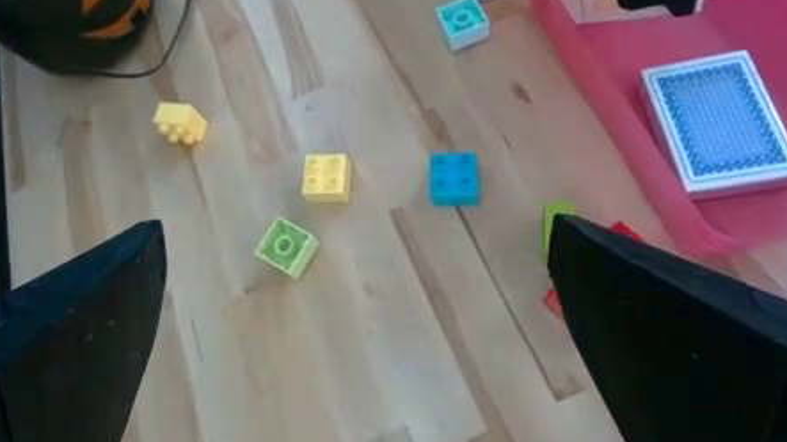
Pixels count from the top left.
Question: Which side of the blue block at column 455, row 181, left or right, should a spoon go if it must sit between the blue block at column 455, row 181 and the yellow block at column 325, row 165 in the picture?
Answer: left

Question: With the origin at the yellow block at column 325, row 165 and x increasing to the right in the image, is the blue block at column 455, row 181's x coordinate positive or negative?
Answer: positive

